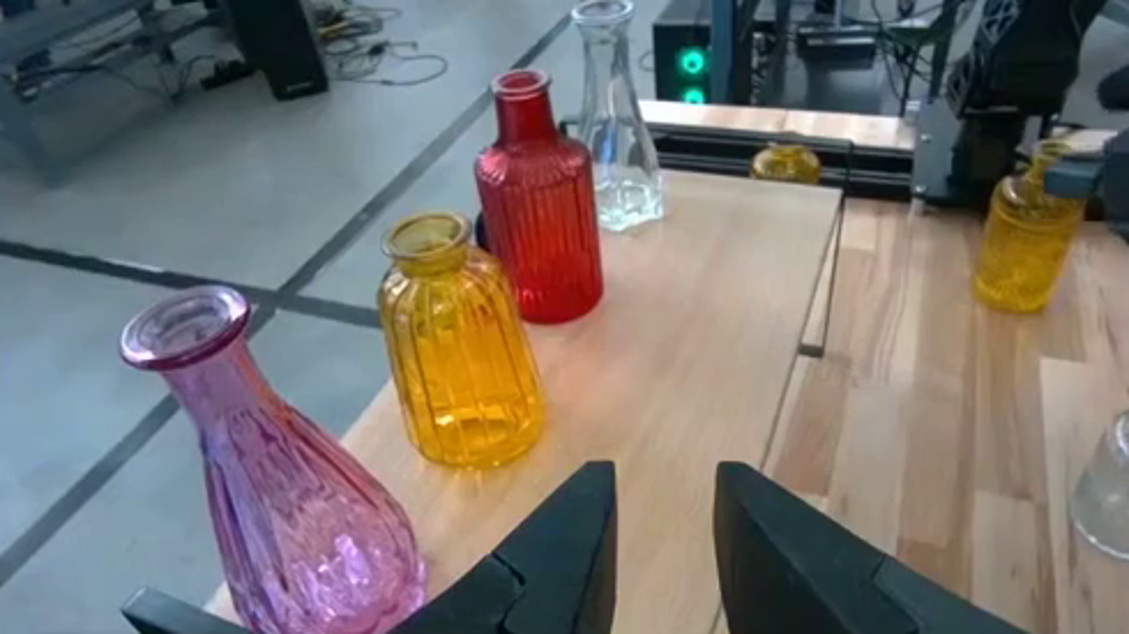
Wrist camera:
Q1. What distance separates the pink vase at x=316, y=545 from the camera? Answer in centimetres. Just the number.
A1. 24.5

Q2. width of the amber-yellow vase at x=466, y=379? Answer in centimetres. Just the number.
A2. 5.5

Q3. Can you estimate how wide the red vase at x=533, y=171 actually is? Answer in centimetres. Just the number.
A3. 5.6

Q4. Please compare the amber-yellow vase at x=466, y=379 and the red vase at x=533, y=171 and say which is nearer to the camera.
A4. amber-yellow vase

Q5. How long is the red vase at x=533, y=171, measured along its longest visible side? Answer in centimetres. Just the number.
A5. 12.9

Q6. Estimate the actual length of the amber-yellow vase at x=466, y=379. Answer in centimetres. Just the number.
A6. 11.4

